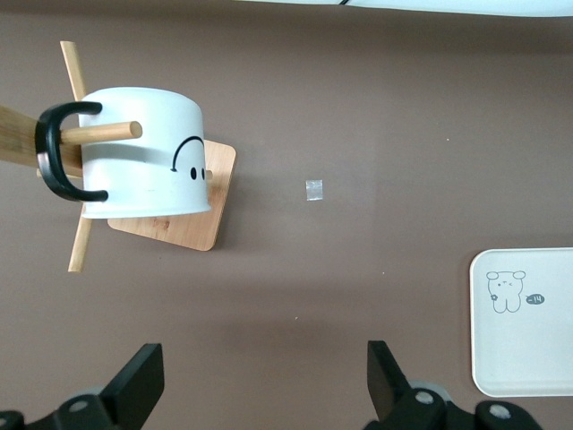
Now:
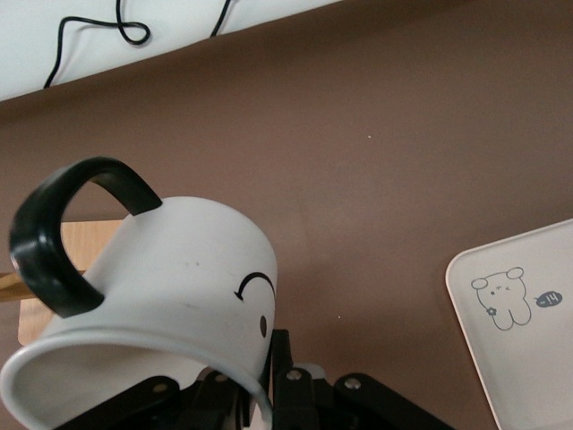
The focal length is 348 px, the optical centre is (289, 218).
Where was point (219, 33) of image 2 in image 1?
[348, 4]
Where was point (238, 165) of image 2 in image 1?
[335, 128]
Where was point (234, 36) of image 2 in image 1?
[360, 11]
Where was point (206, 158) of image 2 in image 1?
[309, 113]
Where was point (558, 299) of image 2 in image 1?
[541, 301]
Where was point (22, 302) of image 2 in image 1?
hidden
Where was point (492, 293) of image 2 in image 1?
[499, 284]
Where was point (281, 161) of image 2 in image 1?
[372, 137]
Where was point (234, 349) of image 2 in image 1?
moved
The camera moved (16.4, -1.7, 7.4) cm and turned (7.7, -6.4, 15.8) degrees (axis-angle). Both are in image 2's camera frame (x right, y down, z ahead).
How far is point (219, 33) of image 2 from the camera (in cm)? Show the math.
In image 1: (348, 4)
Lens distortion: small
Corrected for the turn = (348, 4) rotated by (-7.7, 6.4, -15.8) degrees = (331, 48)
Parallax in x = 331 - 219 = 112 px
Pixels from centre = 331 - 289 = 42 px
Depth = (focal length * move right - pixels from centre * move ahead) / parallax = (348 * 16.4 - 42 * 7.4) / 112 = (5707.2 - 310.8) / 112 = 5396.4 / 112 = 48.2 cm
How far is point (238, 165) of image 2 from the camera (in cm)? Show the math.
In image 1: (335, 128)
Lens distortion: small
Corrected for the turn = (335, 128) rotated by (-7.7, 6.4, -15.8) degrees = (353, 161)
Parallax in x = 353 - 238 = 115 px
Pixels from centre = 353 - 289 = 64 px
Depth = (focal length * move right - pixels from centre * move ahead) / parallax = (348 * 16.4 - 64 * 7.4) / 115 = (5707.2 - 473.6) / 115 = 5233.6 / 115 = 45.5 cm
